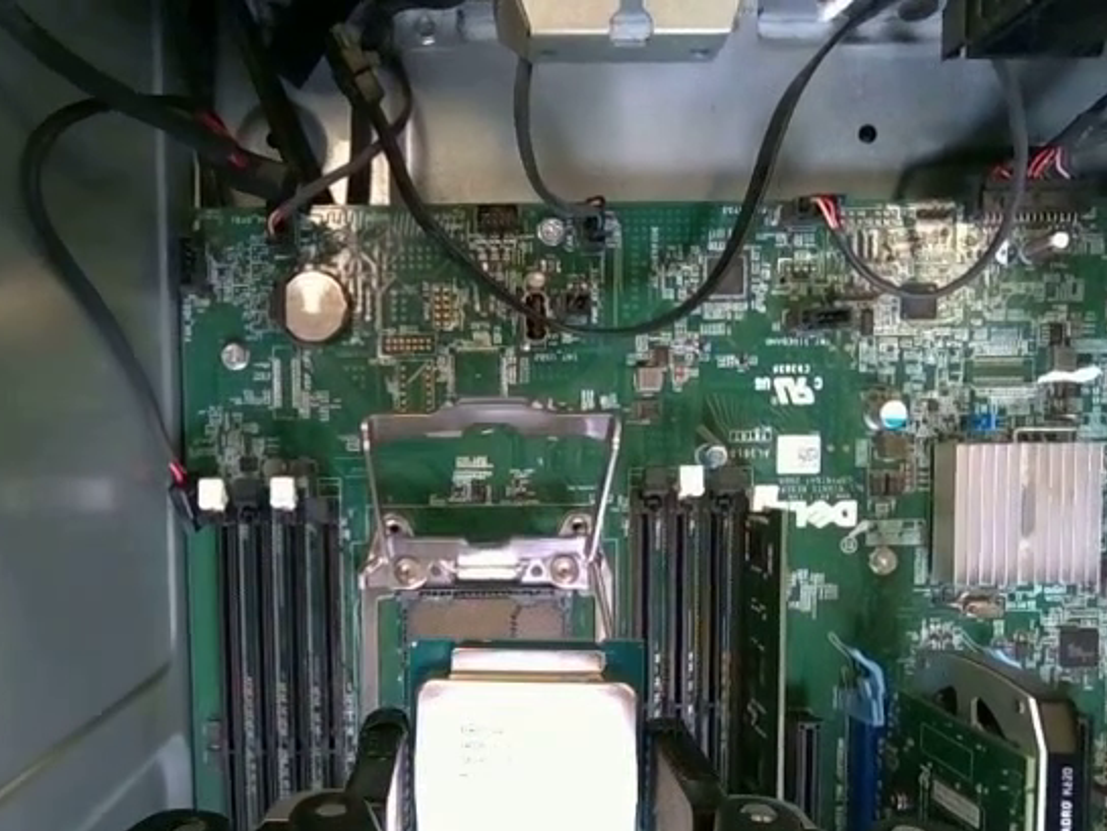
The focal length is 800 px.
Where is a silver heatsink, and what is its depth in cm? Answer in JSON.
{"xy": [1020, 513], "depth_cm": 23.1}
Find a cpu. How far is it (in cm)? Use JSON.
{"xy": [527, 787], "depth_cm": 13.9}
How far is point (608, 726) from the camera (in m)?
0.138
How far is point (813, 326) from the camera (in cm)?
23.2
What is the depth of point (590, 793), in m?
0.138
